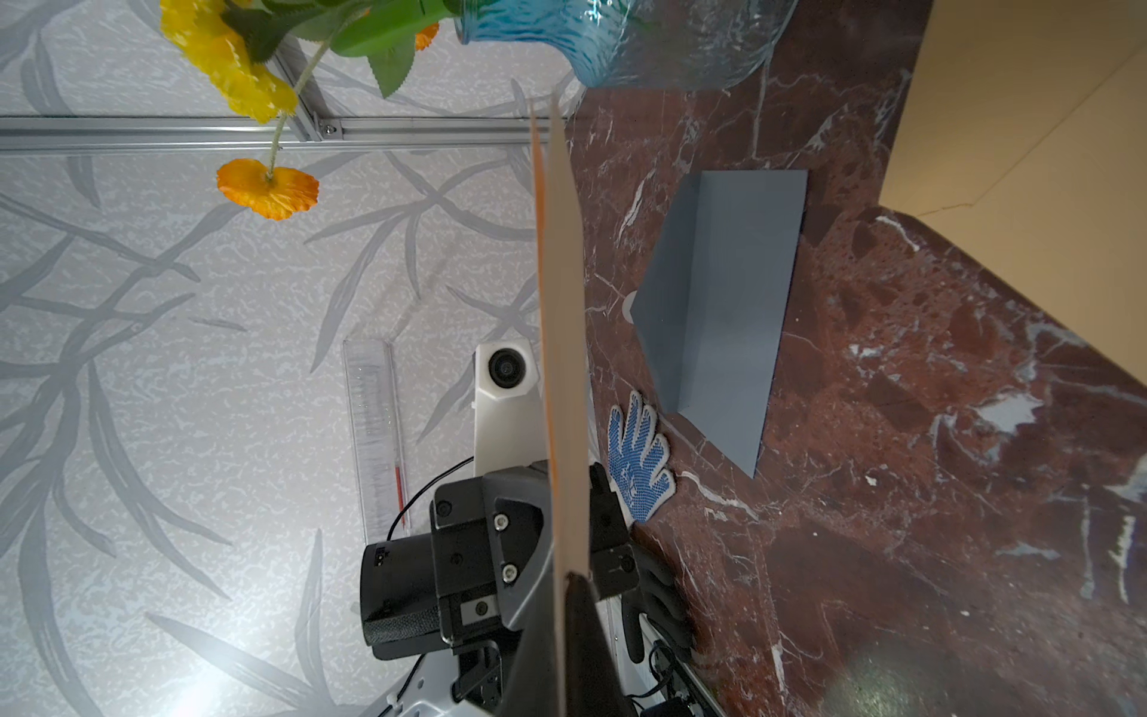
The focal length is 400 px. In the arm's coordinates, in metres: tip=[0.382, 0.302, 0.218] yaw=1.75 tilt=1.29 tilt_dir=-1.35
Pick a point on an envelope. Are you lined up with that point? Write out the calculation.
Envelope: pixel (1017, 162)
Spot straight below the gripper: (1124, 433)
Error right in the picture ≈ -0.065 m
Error up in the picture ≈ 0.078 m
Picture right, in the arm's axes = (cos(yaw), sin(yaw)) = (cos(1.75), sin(1.75)) = (-0.178, 0.984)
Picture up, in the arm's axes = (-sin(yaw), cos(yaw)) = (-0.984, -0.178)
Move = error right × picture right + error up × picture up = -0.065 × (-0.178, 0.984) + 0.078 × (-0.984, -0.178) = (-0.065, -0.078) m
Goal = tip + move = (0.382, 0.302) + (-0.065, -0.078) = (0.317, 0.224) m
Length of the move = √((-0.065)² + (-0.078)²) = 0.102 m
Lined up (within 0.02 m)? 0.102 ≥ 0.02, so no
